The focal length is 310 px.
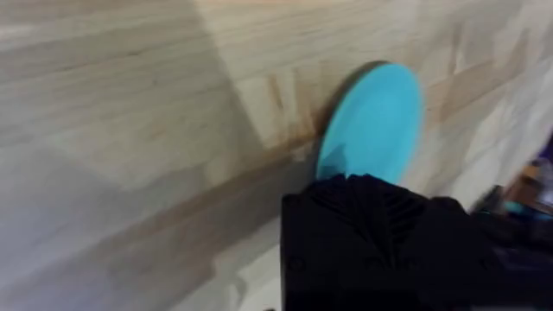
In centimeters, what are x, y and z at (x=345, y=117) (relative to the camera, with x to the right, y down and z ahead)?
(4.3, -2.5, 18.9)

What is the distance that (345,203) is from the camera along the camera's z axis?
0.525 ft

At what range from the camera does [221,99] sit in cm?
13.7

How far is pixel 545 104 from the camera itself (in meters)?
0.645

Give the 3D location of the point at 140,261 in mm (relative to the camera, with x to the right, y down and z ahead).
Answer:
(-58, 45, 138)

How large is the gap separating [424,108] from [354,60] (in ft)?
0.398

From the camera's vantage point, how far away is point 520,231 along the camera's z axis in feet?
1.668

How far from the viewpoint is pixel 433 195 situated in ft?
1.256

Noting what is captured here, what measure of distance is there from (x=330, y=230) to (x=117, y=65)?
0.105m

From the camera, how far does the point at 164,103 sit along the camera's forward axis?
121 millimetres

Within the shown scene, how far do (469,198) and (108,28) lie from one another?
1.853 ft

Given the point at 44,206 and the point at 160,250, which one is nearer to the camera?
the point at 44,206

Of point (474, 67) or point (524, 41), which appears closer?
point (474, 67)

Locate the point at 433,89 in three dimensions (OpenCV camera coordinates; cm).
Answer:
(13.8, -6.0, 27.2)

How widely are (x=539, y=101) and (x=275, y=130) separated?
660 millimetres

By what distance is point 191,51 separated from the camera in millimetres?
121

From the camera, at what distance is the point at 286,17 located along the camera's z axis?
14.5 cm

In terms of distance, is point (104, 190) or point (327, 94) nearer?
point (104, 190)

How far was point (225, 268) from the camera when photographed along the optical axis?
176 millimetres

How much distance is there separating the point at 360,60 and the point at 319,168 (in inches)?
2.76

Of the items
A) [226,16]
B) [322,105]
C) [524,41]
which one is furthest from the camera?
[524,41]

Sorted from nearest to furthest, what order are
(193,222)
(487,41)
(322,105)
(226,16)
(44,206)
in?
(44,206)
(226,16)
(193,222)
(322,105)
(487,41)

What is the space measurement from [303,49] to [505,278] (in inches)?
5.00
